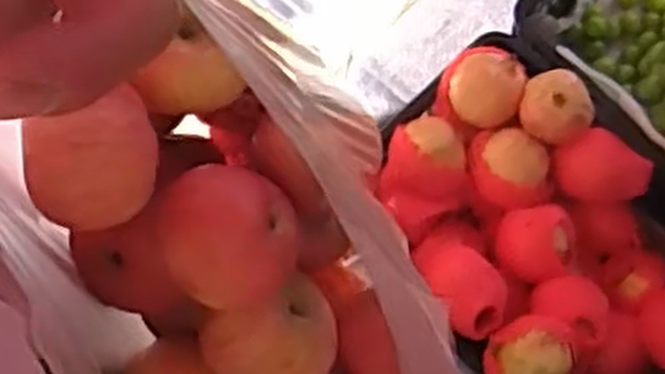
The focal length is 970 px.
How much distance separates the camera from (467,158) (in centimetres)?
117.4

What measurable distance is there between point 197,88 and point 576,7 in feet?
3.186

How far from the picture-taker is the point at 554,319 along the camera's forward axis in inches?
43.19

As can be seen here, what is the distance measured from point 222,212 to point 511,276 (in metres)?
0.792

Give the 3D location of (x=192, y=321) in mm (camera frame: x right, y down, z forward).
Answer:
(-75, 73, 535)

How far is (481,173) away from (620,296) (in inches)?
9.28

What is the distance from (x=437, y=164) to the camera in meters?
1.179

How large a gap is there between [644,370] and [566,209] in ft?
0.719

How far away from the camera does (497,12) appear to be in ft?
5.066

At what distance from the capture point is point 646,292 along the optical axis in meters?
1.182

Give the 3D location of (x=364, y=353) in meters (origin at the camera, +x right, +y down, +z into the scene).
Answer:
(0.017, 0.089, 0.523)

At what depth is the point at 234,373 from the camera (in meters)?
0.499

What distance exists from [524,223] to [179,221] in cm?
77.9

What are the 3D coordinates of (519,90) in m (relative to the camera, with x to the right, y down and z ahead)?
(0.229, -0.118, 1.173)

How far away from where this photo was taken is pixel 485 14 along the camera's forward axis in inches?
61.00

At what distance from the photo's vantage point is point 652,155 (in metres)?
1.158

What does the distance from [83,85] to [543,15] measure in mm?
1181

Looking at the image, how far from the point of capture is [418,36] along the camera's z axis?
61.17 inches
